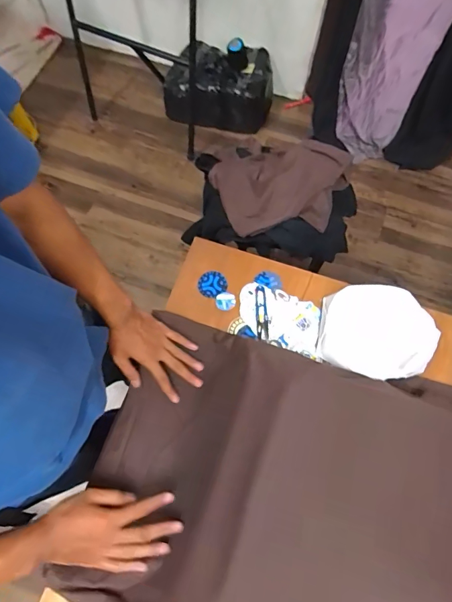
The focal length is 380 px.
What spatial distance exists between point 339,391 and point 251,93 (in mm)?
1539

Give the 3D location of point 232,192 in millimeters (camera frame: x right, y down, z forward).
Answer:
(16, -264, 932)

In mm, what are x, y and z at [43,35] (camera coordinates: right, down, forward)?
(-953, -1387, 1994)

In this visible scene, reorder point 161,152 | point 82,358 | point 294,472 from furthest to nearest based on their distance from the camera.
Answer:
point 161,152 > point 294,472 > point 82,358

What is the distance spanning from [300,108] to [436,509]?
6.455ft

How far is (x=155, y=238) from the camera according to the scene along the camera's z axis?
5.502ft

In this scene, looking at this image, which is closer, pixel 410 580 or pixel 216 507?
pixel 410 580

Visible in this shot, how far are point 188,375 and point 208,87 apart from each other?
1.52 meters

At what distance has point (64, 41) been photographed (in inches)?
78.35

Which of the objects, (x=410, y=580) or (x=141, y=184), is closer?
(x=410, y=580)

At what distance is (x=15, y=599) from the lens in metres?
1.23

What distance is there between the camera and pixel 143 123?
1.90 meters

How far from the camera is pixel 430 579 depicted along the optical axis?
1.555 feet

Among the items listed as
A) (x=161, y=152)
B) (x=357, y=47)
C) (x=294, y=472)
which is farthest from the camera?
(x=161, y=152)

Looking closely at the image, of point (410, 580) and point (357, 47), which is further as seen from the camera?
point (357, 47)

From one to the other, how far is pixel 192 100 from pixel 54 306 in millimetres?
1705

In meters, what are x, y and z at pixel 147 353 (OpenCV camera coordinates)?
(-0.132, 0.088, 0.642)

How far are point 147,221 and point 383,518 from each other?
1.48m

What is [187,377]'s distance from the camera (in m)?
0.67

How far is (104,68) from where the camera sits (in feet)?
6.69

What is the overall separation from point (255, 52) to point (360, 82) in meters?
0.51

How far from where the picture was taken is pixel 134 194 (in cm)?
176.4

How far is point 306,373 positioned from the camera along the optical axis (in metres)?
0.59
